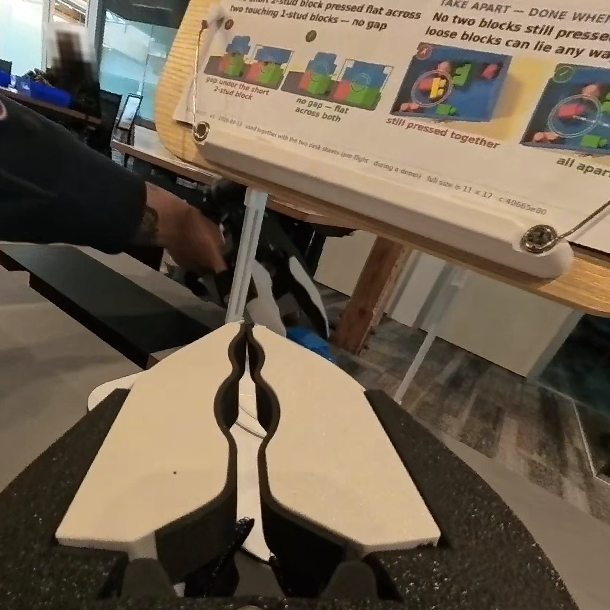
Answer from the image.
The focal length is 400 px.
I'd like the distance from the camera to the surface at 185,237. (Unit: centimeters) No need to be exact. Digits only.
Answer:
35
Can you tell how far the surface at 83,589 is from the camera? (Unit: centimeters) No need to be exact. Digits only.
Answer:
5
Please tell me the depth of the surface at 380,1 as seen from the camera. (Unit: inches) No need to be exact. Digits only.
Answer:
10
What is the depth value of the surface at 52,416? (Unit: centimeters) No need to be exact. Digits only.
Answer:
20
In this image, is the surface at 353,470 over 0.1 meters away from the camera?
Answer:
No
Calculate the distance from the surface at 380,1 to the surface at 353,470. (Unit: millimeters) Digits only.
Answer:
259
